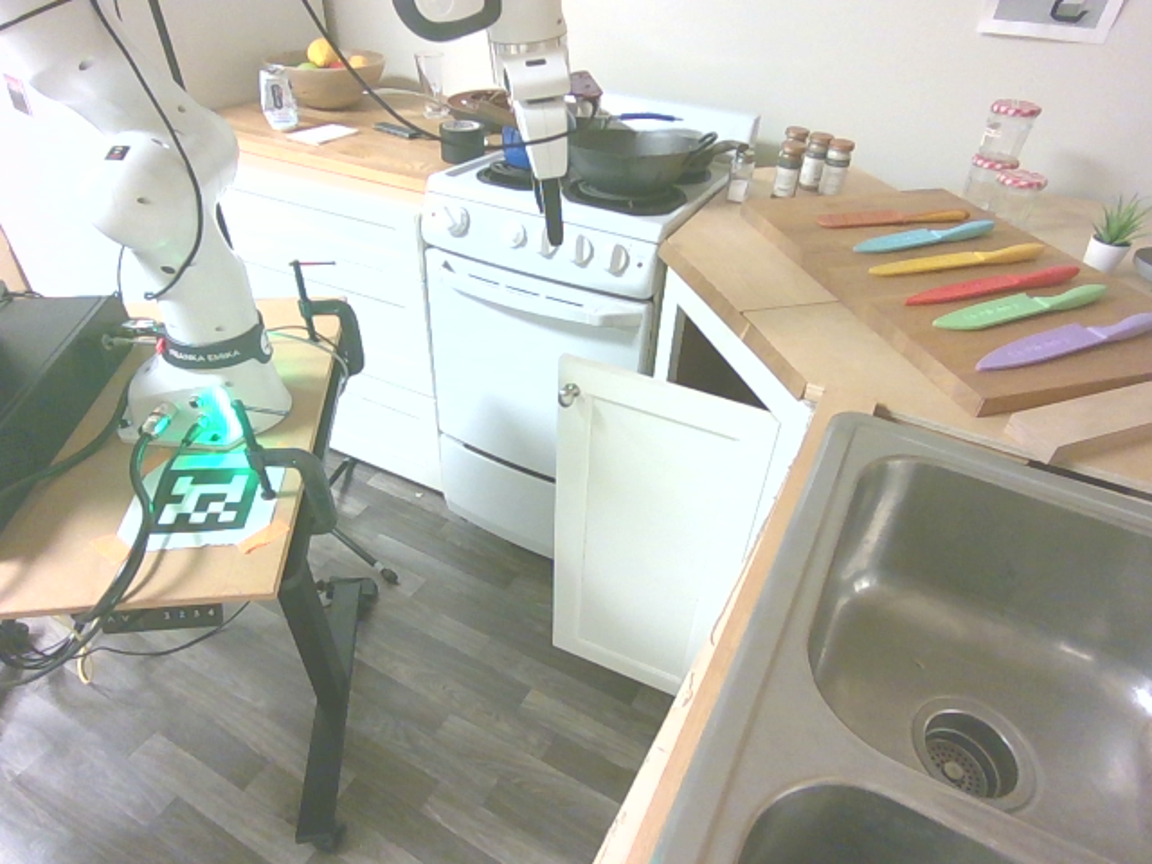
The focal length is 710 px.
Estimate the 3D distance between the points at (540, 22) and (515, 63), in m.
0.05
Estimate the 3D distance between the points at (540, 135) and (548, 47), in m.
0.09
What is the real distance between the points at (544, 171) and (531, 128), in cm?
4.7
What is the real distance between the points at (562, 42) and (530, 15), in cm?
4.7
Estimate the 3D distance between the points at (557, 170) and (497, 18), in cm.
15.7
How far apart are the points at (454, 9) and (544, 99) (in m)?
0.12
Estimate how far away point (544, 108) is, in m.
0.74
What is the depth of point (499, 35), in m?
0.74
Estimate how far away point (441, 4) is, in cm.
69.8
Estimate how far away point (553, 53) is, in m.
0.75
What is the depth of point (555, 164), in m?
0.77
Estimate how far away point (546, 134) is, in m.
0.75
